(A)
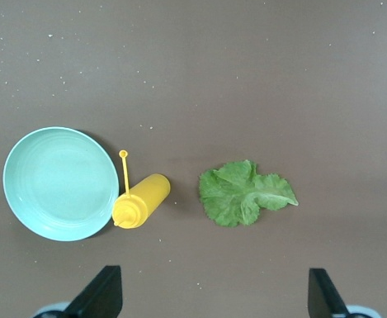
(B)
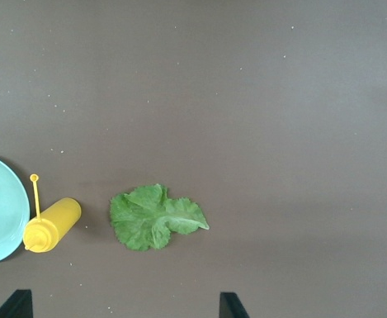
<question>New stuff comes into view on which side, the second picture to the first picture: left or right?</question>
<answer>left</answer>
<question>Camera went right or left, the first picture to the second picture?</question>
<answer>right</answer>
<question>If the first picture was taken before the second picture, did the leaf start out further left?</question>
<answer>no</answer>
